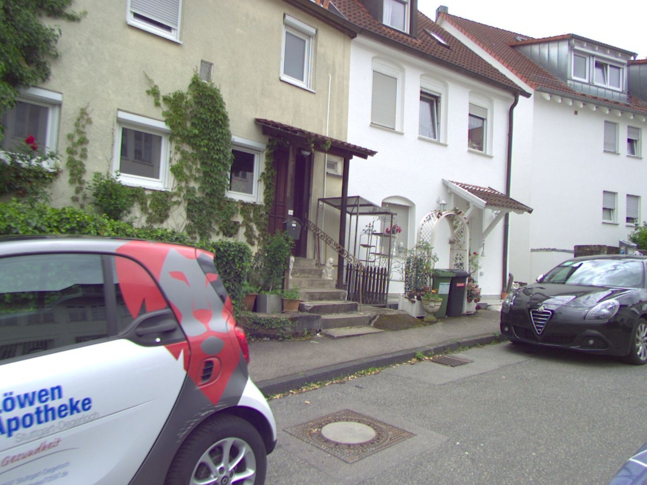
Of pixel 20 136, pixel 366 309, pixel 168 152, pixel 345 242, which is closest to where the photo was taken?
pixel 20 136

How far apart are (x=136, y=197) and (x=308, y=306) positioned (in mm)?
3188

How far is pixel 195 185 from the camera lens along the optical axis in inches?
286

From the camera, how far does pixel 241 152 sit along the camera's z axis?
9.44 m

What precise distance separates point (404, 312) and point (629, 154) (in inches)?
619

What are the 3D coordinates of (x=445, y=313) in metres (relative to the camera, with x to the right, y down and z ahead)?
(2.37, 1.34, 8.72)

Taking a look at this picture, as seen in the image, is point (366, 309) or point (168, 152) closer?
point (168, 152)

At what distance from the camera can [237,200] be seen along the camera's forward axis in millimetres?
7841

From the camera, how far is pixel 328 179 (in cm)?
934

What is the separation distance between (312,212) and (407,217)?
9.91 ft

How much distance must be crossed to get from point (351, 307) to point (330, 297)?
1.30 ft

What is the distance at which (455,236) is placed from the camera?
30.5 ft

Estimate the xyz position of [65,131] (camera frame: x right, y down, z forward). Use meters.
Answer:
(-3.66, -1.51, 5.94)

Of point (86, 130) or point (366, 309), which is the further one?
point (366, 309)

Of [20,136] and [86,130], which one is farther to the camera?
[86,130]

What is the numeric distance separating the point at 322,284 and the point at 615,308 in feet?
14.1

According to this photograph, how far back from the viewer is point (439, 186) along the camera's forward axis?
11.4 meters

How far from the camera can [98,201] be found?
19.9ft

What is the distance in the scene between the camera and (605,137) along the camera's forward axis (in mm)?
18022

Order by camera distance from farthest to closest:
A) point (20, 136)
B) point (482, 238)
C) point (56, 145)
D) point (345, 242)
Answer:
point (482, 238) > point (345, 242) > point (56, 145) > point (20, 136)

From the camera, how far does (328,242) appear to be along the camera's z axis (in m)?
9.31

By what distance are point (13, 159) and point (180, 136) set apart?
97.0 inches

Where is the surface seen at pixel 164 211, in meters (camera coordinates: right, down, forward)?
(-2.57, -0.48, 6.89)
